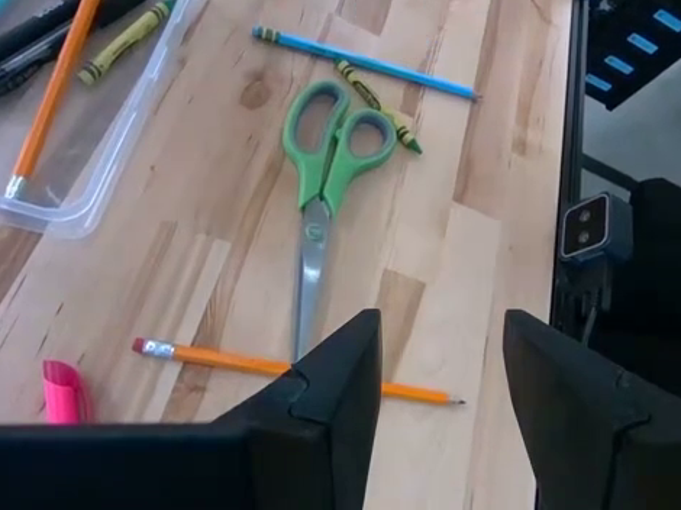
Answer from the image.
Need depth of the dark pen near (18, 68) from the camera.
25.7 centimeters
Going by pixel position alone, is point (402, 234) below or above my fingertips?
above
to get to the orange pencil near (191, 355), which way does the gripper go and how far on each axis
12.2 centimeters left; 7.8 centimeters down; 11.4 centimeters forward
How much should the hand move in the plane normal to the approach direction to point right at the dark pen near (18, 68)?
22.6 centimeters left; 6.3 centimeters up
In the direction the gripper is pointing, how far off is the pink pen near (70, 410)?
7.9 centimeters
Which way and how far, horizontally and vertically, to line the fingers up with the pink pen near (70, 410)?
16.5 centimeters left; 8.6 centimeters down
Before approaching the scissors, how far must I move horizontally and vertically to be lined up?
6.1 centimeters left; 0.4 centimeters up
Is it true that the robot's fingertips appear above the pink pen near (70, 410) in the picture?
yes
